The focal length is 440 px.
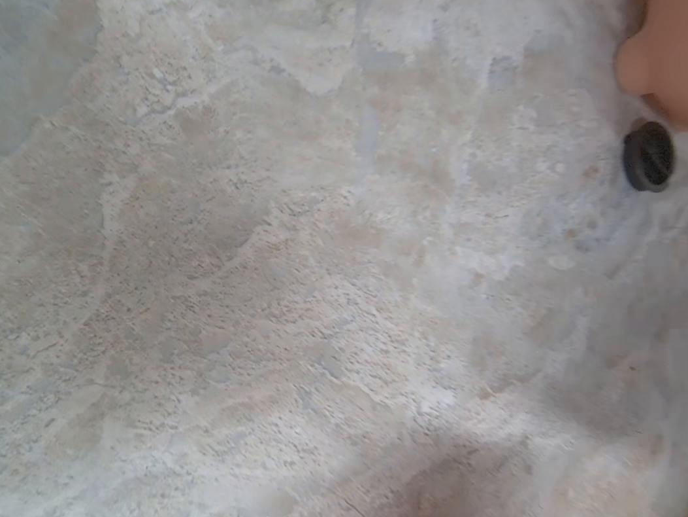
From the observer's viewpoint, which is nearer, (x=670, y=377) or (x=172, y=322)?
(x=172, y=322)

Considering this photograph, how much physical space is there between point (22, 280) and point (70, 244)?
0.056ft

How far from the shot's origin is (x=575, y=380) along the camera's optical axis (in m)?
0.24

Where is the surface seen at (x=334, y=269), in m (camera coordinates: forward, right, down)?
(0.173, -0.005, 0.005)

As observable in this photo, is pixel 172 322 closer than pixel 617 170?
Yes

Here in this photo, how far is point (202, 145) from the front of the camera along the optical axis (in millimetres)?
151

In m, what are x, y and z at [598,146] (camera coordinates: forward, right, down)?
(0.256, 0.127, -0.052)

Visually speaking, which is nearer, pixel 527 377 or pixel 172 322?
pixel 172 322

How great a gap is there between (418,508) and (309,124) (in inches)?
6.06

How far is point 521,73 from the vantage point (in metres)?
0.23

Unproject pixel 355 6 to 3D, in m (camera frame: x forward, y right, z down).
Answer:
(0.187, 0.002, -0.093)

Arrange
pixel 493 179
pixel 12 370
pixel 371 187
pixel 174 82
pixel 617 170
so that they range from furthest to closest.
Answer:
pixel 617 170 → pixel 493 179 → pixel 371 187 → pixel 174 82 → pixel 12 370

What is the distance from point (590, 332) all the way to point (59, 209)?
0.25 meters

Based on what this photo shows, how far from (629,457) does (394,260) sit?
0.18 metres

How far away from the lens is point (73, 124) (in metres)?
0.13

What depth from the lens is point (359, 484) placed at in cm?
17.1

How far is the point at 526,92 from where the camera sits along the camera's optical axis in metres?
0.23

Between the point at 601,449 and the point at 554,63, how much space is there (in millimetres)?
183

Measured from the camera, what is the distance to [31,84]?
0.13 m

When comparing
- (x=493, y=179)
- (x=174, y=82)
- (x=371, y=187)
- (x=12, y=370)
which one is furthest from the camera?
(x=493, y=179)

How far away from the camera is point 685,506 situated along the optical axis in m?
0.27

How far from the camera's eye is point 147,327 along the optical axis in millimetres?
136

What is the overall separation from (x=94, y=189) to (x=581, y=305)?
23.0cm
